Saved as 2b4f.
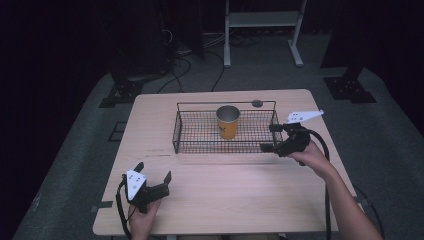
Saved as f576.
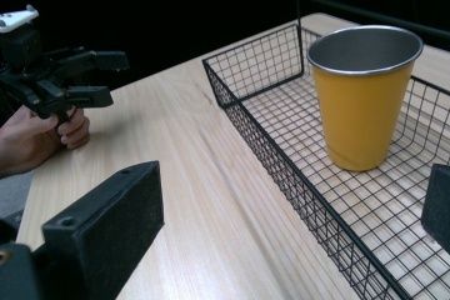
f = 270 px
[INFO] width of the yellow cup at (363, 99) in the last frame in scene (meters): 0.072
